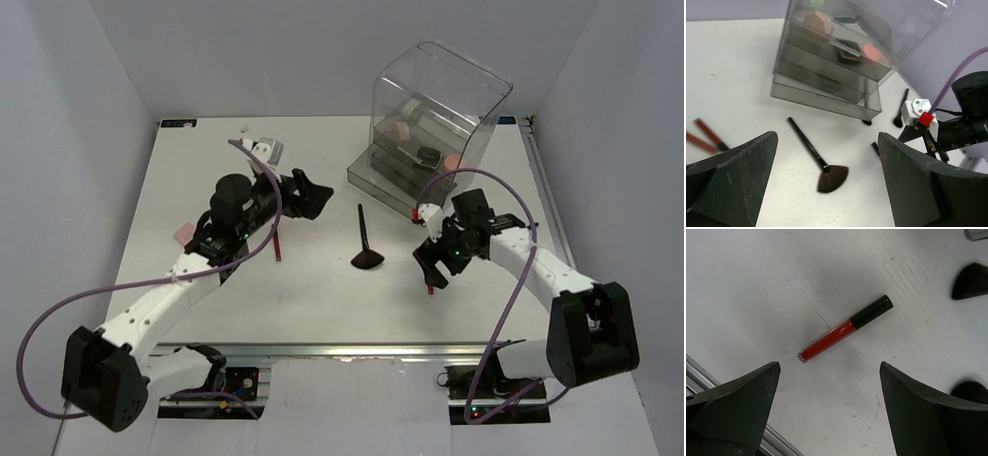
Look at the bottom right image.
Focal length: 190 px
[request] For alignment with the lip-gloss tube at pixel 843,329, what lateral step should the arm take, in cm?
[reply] right by 1.2cm
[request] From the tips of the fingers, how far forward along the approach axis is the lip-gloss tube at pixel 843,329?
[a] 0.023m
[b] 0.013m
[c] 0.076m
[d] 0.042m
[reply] d
